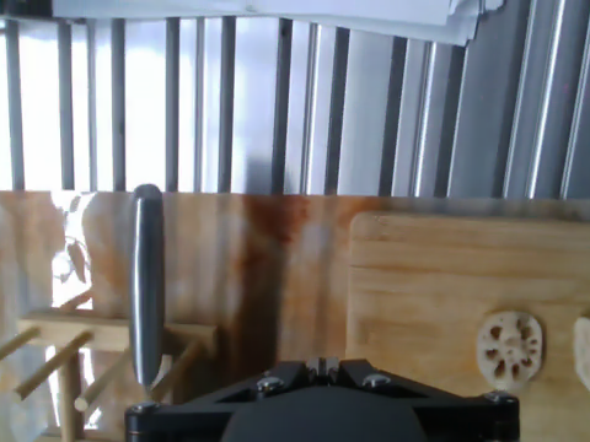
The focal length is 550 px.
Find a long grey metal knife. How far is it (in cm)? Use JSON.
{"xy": [146, 283], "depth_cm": 33.0}
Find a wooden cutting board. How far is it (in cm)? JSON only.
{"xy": [444, 270], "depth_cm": 39.5}
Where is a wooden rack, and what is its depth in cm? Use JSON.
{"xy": [64, 327], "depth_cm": 43.2}
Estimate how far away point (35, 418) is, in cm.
46.8
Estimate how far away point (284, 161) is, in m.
0.407
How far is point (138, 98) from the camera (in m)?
0.407
